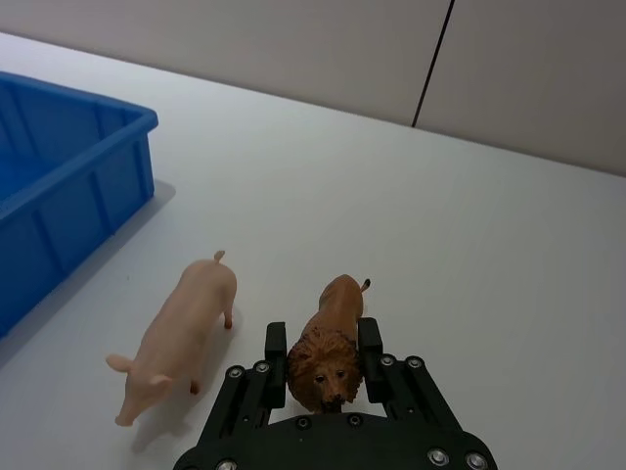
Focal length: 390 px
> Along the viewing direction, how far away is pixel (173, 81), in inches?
The depth is 20.6 in.
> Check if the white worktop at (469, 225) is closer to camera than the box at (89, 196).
no
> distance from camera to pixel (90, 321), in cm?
It's 23.1 cm away.
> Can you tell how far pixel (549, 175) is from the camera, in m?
Maybe 0.456 m.
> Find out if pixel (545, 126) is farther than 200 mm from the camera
yes
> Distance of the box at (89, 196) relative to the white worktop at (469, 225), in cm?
Straight line: 31.7 cm.
